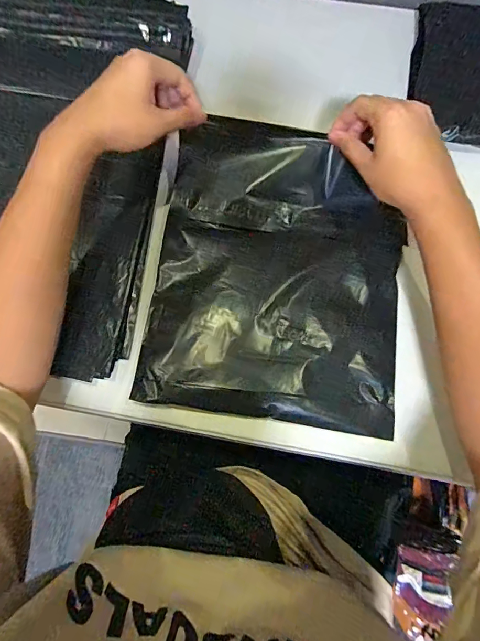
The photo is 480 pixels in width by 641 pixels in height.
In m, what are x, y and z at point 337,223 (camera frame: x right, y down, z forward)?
(0.112, -0.112, 0.442)

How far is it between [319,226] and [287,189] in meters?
0.057

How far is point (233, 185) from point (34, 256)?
224mm

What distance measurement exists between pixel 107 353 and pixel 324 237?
0.273 meters

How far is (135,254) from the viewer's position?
0.442 m

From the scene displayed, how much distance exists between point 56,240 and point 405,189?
1.090 feet

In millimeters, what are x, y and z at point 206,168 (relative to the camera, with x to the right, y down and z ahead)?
(-39, -174, 440)

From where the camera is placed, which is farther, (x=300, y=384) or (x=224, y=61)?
(x=224, y=61)

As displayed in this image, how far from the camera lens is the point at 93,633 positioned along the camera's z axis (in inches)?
10.21

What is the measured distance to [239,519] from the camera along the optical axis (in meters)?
0.473

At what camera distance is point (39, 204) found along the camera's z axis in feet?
1.115

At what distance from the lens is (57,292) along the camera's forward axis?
37.5 centimetres

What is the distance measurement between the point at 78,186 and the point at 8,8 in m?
0.331

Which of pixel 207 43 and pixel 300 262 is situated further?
pixel 207 43

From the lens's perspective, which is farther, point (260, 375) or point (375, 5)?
point (375, 5)

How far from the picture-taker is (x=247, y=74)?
52.5cm

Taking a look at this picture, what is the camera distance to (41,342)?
367 millimetres

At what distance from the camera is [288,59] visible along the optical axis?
20.88 inches

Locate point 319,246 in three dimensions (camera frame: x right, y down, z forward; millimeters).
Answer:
(90, -84, 436)

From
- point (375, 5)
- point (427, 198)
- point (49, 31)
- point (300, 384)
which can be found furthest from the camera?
point (375, 5)

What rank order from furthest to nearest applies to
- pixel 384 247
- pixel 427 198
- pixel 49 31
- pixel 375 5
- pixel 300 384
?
pixel 375 5 → pixel 49 31 → pixel 384 247 → pixel 300 384 → pixel 427 198

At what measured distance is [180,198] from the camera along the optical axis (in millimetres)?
442

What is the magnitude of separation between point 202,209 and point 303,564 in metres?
0.433
